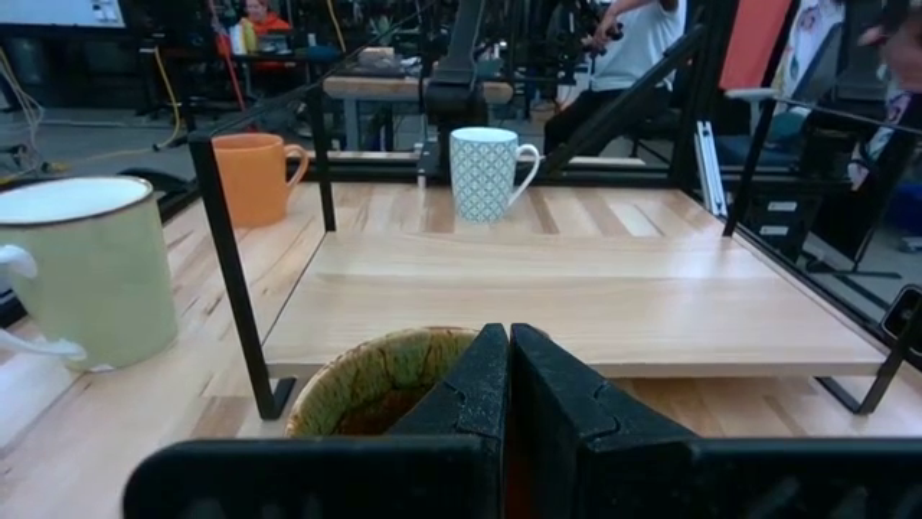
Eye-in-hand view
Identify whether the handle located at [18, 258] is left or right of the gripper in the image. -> left
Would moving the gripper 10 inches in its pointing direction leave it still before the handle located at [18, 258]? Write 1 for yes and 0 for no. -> 0
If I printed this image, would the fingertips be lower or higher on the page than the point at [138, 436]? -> higher
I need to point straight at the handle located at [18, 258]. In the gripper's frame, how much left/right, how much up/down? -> left 10.8 inches and down 1.4 inches
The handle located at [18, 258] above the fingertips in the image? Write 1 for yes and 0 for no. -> 1
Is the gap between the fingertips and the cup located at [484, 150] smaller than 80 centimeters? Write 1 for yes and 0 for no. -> 1
